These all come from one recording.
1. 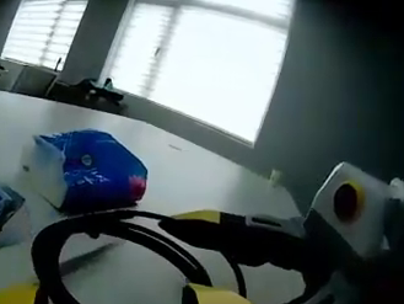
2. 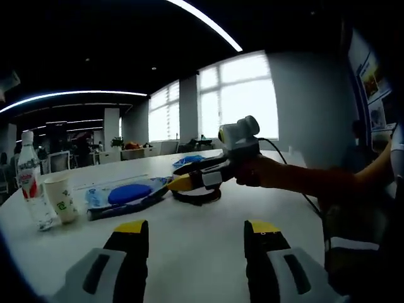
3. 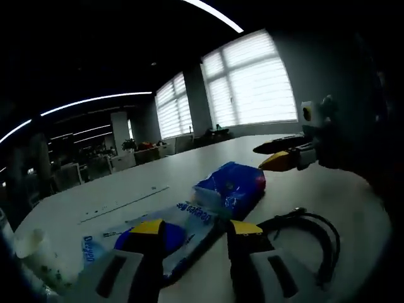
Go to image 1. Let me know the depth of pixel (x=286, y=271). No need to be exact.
0.3 m
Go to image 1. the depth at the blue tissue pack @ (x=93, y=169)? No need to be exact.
0.3 m
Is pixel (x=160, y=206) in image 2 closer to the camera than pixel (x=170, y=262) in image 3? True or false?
false
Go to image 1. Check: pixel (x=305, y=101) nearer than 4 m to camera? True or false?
true
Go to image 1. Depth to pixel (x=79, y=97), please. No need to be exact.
2.2 m
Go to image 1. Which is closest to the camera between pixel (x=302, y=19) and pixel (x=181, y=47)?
pixel (x=302, y=19)
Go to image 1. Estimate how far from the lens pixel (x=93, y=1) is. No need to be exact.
2.8 m
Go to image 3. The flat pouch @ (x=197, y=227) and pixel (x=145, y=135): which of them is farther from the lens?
pixel (x=145, y=135)
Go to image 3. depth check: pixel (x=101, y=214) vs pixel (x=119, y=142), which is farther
pixel (x=119, y=142)
